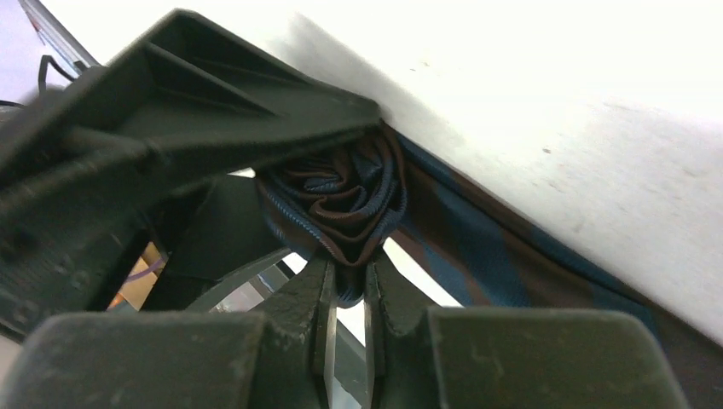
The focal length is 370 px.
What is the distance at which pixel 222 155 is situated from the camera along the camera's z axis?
110 mm

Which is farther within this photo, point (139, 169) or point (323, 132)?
point (323, 132)

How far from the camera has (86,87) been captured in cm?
9.8

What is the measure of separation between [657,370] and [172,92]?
0.138 m

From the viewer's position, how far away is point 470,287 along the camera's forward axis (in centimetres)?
14.8

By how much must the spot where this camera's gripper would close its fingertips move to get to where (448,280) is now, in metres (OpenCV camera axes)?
(0.042, 0.015, 0.010)

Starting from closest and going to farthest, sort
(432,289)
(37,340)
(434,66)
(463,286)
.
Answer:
(37,340) → (434,66) → (463,286) → (432,289)

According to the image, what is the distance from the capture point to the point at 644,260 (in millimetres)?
102

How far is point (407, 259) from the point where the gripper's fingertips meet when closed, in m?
0.048

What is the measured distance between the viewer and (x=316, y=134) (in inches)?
4.85

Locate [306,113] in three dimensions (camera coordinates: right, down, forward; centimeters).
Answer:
(-1.8, -3.1, 12.8)

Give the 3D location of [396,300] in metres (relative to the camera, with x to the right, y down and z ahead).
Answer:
(0.009, 0.022, 0.086)

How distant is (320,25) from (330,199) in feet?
0.227

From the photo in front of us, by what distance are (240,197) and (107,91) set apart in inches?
3.32

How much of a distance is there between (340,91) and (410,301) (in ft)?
0.280

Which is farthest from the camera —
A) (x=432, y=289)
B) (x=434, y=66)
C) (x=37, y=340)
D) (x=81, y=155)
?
(x=432, y=289)

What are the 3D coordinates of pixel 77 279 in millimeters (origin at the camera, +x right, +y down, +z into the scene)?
(-89, 24, 115)

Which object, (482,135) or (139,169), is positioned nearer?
(139,169)

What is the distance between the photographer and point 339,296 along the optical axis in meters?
0.132

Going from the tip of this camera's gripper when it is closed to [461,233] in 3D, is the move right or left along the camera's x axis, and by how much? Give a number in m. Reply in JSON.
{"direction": "right", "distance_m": 0.042}

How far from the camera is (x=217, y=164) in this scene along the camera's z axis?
111 millimetres

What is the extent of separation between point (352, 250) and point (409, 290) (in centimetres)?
3.8

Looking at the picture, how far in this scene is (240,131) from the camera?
0.113m

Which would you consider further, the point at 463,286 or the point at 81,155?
the point at 463,286

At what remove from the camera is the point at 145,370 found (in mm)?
30

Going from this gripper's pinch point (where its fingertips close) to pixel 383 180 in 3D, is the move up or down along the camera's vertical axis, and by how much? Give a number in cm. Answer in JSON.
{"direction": "up", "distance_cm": 2.7}

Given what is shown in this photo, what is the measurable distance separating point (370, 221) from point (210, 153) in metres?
0.057
